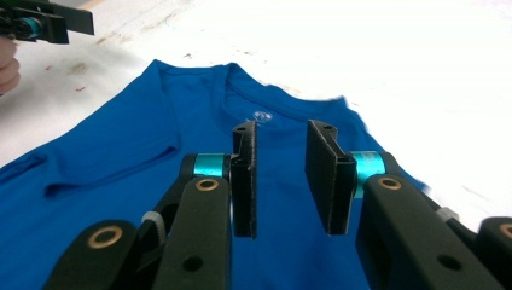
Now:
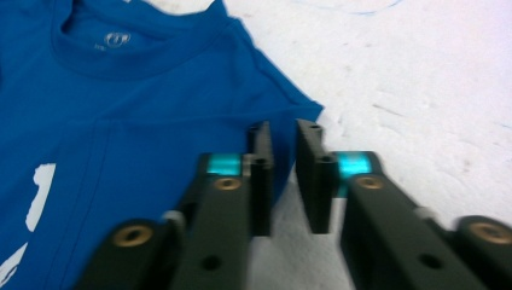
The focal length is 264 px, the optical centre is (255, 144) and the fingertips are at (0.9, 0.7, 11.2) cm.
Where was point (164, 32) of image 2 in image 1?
[296, 113]
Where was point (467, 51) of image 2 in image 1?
out of view
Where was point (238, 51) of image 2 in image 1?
[357, 136]
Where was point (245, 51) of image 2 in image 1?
[362, 136]
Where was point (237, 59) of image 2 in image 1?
[356, 142]
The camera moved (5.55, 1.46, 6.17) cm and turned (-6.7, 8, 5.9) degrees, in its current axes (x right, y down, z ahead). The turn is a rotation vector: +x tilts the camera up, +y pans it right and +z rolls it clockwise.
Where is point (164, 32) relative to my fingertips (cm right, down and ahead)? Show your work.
In image 1: (296, 113)
Lens distortion: small
Without the rotation = (296, 113) rotated by (6.7, -8, -5.9) degrees = (254, 79)
Parallax in x = 254 − 164 = 90 px
Pixels from centre = 254 − 255 = -1 px
Depth = (focal length × move right − pixels from centre × move ahead) ÷ parallax = (264 × 5.55 − (-1) × 6.17) ÷ 90 = (1465.2 − (-6.17)) ÷ 90 = 1471.37 ÷ 90 = 16.3 cm
Right of the camera = (x − centre x) × depth ÷ focal length = (164 − 255) × 16.3 ÷ 264 = -5.6 cm
Down from the camera = (y − centre y) × depth ÷ focal length = (32 − 144) × 16.3 ÷ 264 = -6.9 cm
Offset = (right, down, depth) − fingertips = (-5.6, -6.9, 16.3) − (0.9, 0.7, 11.2) = (-6.5, -7.6, 5.1) cm
Between the fingers? no
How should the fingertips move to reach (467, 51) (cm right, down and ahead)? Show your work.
In image 1: out of view, so can't triangulate
Estimated depth ≈ 13.9 cm
Right of the camera ≈ 11.3 cm
Down from the camera ≈ -5.0 cm
Offset = (right, down, depth) − fingertips = (11.3, -5.0, 13.9) − (0.9, 0.7, 11.2) = (10.4, -5.7, 2.7) cm
Between the fingers? no
